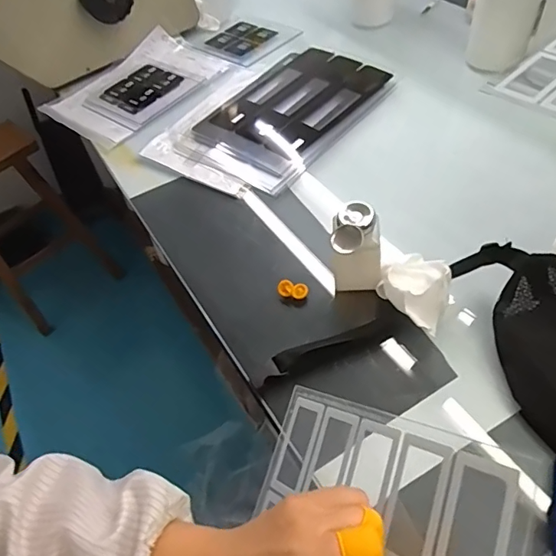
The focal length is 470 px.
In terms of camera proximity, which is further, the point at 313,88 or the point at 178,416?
the point at 178,416

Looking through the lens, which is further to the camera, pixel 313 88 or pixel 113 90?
pixel 113 90

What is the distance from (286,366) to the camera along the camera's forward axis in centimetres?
50.2

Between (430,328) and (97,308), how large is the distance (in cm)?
158.7

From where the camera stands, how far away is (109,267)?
1.76 meters

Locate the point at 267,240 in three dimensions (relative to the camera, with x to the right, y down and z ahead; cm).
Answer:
(-1.4, -5.2, 64.7)

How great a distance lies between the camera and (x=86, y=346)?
1.89m

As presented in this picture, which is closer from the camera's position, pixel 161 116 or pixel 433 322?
pixel 433 322

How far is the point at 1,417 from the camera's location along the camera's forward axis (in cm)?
149.9

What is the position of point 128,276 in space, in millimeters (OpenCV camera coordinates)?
(-570, -7, 1805)

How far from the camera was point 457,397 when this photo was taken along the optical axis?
0.49m

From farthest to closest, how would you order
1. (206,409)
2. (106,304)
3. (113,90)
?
1. (206,409)
2. (106,304)
3. (113,90)

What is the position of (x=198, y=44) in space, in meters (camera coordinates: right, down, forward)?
(-0.174, -0.511, 1.041)

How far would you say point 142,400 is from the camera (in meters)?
2.00

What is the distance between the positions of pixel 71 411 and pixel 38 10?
59.63 inches

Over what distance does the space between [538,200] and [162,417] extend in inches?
66.23

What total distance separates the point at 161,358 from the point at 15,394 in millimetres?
571

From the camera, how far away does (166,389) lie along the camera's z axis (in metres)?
2.01

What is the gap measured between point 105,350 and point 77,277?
0.34 metres

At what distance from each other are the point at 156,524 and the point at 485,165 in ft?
2.69

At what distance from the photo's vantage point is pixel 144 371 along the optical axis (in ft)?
6.50

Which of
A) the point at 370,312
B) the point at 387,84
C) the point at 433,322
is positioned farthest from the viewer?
the point at 387,84

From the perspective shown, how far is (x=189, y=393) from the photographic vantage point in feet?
6.62
